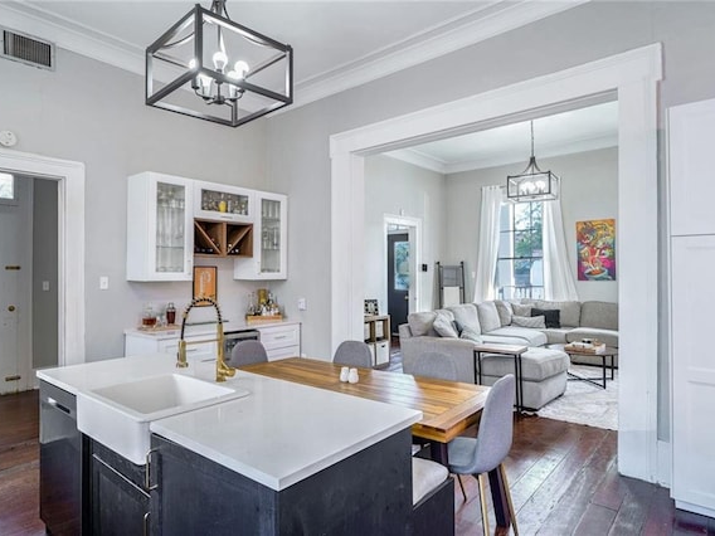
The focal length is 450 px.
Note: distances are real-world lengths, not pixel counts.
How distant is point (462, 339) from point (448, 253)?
12.2ft

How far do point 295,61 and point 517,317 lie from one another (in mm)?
5354

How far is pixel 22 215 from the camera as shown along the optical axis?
198 inches

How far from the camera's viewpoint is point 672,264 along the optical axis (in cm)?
252

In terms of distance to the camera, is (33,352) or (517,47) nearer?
(517,47)

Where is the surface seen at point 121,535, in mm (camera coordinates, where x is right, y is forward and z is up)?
(-856, 1603, -970)

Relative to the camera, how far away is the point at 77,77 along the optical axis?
12.3 ft

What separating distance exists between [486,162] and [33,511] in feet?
26.5

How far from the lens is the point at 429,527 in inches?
62.6

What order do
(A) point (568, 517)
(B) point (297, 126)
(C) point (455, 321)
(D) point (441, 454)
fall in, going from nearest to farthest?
(D) point (441, 454)
(A) point (568, 517)
(B) point (297, 126)
(C) point (455, 321)

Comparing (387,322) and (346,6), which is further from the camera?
(387,322)

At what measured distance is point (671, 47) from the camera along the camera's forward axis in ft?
9.29

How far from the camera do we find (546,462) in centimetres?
323

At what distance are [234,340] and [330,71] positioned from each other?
9.16 ft

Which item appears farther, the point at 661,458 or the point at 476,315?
the point at 476,315

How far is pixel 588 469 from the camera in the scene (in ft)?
10.2

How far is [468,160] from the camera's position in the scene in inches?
336

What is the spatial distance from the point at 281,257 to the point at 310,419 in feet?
12.2

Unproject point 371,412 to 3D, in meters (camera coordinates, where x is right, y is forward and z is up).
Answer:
(0.05, 1.49, -0.48)

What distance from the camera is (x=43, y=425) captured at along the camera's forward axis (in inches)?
84.3

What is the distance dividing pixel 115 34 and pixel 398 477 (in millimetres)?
4068

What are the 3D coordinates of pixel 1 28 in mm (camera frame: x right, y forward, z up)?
(-2684, 3308, 1809)

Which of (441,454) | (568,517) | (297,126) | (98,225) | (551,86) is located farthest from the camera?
(297,126)
